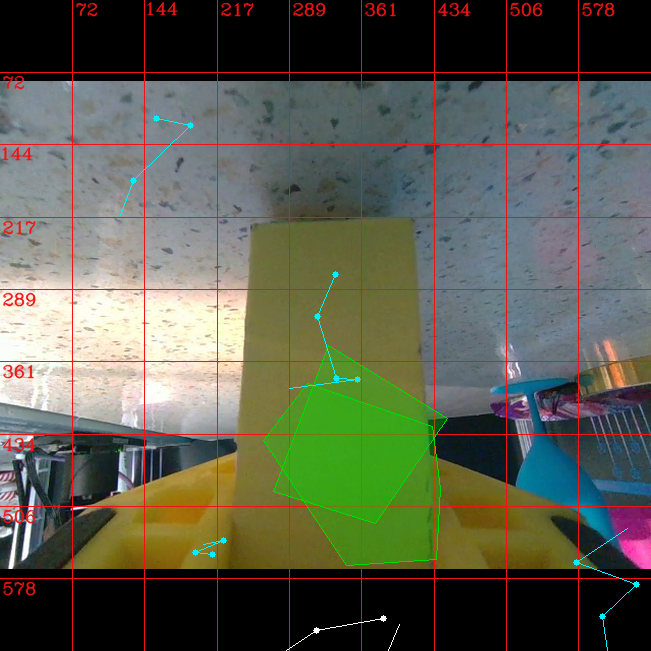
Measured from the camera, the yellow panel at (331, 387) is 7 centimeters away.
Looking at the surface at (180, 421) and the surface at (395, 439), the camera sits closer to the surface at (395, 439).
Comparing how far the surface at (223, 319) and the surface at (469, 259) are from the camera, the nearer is the surface at (469, 259).
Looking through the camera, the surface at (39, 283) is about 10 centimeters away.
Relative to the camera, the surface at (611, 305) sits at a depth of 17 centimeters.
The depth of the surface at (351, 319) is 7 centimeters.
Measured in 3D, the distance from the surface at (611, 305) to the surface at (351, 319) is 16 centimeters.
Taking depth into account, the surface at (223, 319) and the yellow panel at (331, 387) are 8 centimeters apart.
